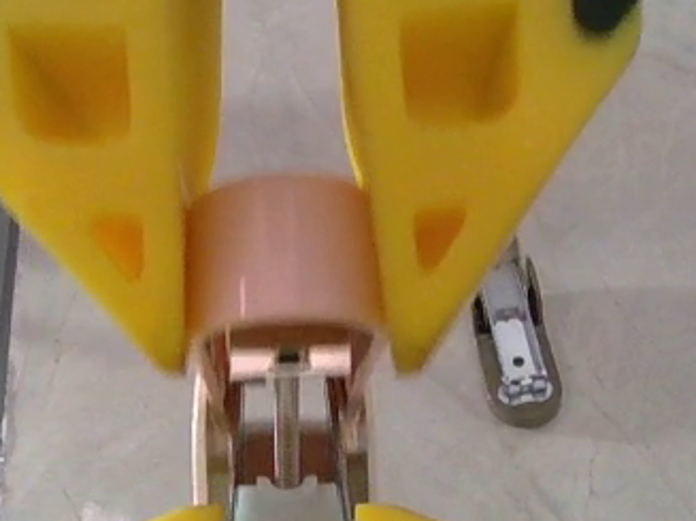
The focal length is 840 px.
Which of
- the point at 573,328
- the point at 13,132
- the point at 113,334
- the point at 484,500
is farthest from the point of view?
the point at 113,334

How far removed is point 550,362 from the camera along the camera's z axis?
323 mm

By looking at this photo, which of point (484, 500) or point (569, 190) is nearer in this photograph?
point (484, 500)

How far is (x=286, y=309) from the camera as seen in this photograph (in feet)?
0.257

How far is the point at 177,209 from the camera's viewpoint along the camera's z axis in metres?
0.077

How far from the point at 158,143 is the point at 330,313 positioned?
0.023 metres

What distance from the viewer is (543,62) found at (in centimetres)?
7.6

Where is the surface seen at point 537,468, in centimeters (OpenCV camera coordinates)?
(6.7, 7.4, 30.7)

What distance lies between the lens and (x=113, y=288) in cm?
7.8

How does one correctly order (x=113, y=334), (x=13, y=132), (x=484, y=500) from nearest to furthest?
(x=13, y=132), (x=484, y=500), (x=113, y=334)

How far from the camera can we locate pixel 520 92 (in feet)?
0.250

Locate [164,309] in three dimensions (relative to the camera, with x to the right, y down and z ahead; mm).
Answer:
(-17, 5, 79)

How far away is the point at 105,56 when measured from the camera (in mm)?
76

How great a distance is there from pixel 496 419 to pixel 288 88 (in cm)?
22.4

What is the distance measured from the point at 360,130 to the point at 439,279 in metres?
0.016

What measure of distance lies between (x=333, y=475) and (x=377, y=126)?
0.042m

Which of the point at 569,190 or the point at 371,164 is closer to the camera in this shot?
the point at 371,164

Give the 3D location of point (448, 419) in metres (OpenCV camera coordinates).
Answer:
(0.037, 0.060, 0.324)

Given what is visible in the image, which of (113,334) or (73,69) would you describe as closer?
(73,69)

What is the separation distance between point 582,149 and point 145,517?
0.823 ft

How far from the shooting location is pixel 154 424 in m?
0.341

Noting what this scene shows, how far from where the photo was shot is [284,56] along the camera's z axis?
0.475 m

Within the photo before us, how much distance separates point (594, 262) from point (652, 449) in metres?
0.084
